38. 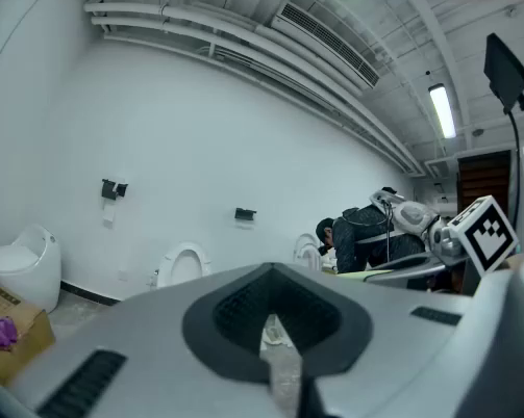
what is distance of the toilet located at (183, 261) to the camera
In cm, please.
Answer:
102.8 cm
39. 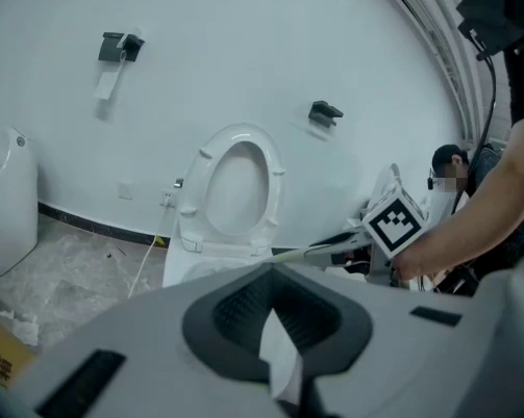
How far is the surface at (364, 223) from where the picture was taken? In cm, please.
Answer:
18.6 cm
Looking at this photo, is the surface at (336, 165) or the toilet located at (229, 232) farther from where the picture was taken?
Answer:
the surface at (336, 165)
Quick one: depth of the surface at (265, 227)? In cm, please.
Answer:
58.6 cm
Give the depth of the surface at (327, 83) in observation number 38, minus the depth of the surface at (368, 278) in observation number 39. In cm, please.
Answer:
107.1 cm
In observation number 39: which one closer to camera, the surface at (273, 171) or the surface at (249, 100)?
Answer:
the surface at (273, 171)
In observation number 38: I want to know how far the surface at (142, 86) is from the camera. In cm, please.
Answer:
102.1 cm
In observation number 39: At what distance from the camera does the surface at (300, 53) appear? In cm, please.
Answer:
59.9 cm
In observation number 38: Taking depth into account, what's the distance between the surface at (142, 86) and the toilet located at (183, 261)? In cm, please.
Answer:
161.7 cm
